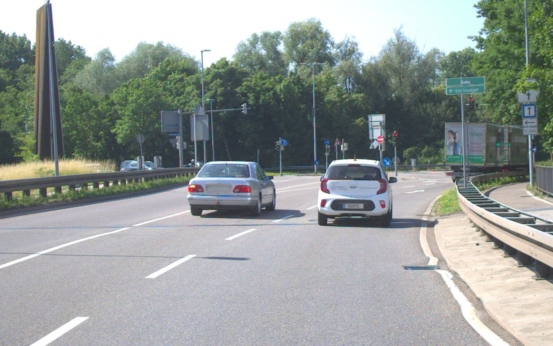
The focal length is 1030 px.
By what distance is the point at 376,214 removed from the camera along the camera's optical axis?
2200 cm

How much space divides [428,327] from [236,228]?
40.8ft

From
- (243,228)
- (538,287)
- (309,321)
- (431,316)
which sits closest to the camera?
(309,321)

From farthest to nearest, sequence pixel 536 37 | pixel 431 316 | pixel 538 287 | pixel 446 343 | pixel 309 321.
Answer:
pixel 536 37 → pixel 538 287 → pixel 431 316 → pixel 309 321 → pixel 446 343

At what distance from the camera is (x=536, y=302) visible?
1007 cm

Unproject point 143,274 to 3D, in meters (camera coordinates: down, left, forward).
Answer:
(1.27, 1.68, 12.99)

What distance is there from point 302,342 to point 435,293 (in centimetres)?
355

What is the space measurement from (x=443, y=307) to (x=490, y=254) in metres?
4.66

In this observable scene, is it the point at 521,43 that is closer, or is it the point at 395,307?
the point at 395,307

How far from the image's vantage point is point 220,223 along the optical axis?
23162 mm

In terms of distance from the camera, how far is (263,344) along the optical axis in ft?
27.1

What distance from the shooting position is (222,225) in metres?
22.4

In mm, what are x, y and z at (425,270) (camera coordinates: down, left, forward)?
(1319, -2035, 14026)

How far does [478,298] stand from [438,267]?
3.45m

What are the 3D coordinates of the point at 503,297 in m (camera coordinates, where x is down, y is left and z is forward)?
(1.27, -2.33, 10.58)

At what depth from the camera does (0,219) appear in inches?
927

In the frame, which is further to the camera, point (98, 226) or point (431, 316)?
point (98, 226)

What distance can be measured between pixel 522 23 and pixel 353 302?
38.7 meters

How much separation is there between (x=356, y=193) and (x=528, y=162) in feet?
174

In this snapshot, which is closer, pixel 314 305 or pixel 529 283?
pixel 314 305

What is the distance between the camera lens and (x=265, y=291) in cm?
1151

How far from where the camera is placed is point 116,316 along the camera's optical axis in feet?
31.9

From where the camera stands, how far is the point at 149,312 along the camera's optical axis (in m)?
9.90
